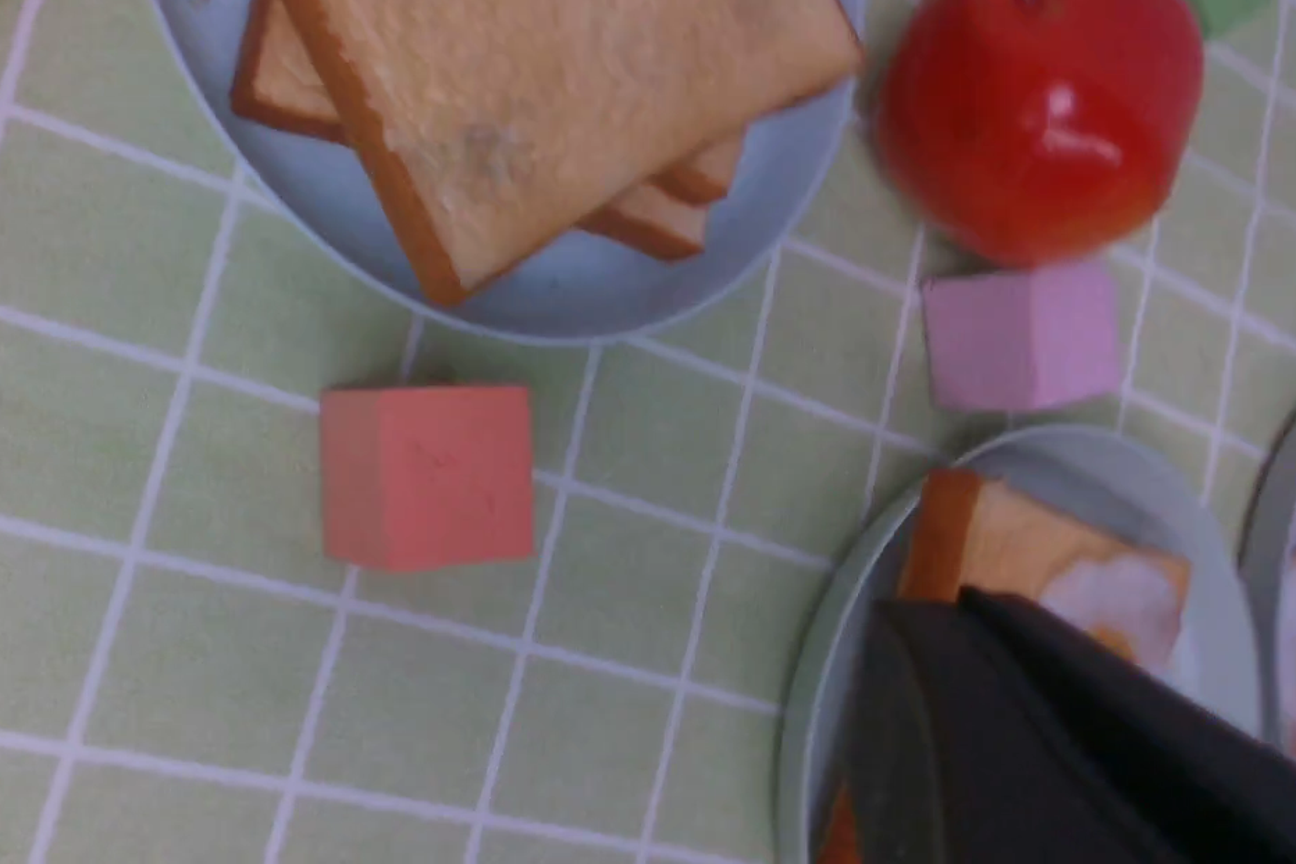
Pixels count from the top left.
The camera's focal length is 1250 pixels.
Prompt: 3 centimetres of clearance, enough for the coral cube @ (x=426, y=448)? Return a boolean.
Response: false

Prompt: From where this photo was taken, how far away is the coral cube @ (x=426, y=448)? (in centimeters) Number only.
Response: 24.7

